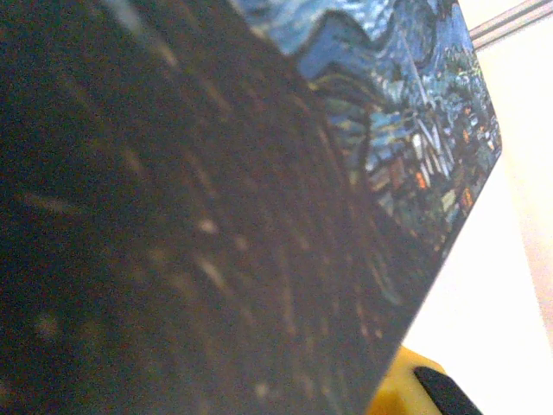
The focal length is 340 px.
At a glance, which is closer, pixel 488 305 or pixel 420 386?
pixel 420 386

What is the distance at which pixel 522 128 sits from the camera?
56.2 centimetres

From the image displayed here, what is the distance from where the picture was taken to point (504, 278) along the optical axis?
0.382 m

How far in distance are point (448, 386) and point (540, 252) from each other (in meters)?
0.615

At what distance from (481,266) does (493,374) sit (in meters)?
0.096

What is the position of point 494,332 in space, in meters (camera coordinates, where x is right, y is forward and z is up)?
(0.202, 0.312, -0.118)

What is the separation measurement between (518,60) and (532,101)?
0.078m

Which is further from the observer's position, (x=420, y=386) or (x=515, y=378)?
(x=515, y=378)

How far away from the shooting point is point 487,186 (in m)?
0.429

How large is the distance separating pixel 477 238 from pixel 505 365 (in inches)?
4.70

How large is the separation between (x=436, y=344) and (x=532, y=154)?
48.8cm

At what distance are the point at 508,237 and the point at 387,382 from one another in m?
0.484

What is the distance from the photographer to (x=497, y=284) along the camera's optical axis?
357mm

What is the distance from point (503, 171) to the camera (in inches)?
21.01

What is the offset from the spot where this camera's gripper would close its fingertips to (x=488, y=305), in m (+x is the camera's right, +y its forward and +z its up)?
(0.198, 0.224, -0.060)

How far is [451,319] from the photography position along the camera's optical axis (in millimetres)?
245

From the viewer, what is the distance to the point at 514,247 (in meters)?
0.460

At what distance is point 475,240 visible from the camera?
33.5cm

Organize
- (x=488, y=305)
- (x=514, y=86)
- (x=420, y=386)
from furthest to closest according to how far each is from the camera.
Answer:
(x=514, y=86)
(x=488, y=305)
(x=420, y=386)

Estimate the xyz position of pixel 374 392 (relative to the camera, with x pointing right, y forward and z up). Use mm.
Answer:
(17, 58, -32)

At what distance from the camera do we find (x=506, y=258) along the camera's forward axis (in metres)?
0.412

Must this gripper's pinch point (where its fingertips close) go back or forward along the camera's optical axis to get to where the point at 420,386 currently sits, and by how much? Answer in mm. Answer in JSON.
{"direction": "back", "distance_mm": 36}

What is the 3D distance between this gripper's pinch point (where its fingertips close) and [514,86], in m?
0.670

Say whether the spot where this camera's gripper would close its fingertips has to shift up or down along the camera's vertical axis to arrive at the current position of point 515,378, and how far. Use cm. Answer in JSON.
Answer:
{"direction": "down", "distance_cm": 13.3}

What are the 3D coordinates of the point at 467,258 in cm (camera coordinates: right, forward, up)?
(17.1, 30.3, -4.7)

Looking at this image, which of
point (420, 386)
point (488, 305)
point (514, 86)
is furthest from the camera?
point (514, 86)
